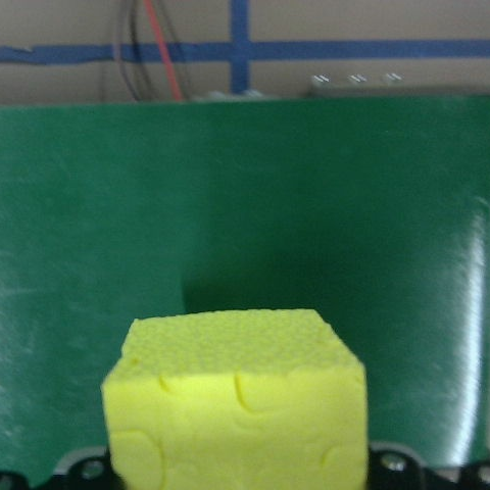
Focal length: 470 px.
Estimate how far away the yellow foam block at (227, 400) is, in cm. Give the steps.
Actual size ≈ 6.1 cm
Endpoints: (103, 400), (365, 400)
Size in the image = 365 - 103 = 262 px
Depth = focal length × actual size / size in the image = 470 × 6.1 / 262 = 10.9 cm
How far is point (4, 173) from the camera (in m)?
0.180
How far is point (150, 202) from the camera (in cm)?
18.2
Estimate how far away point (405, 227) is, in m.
0.185
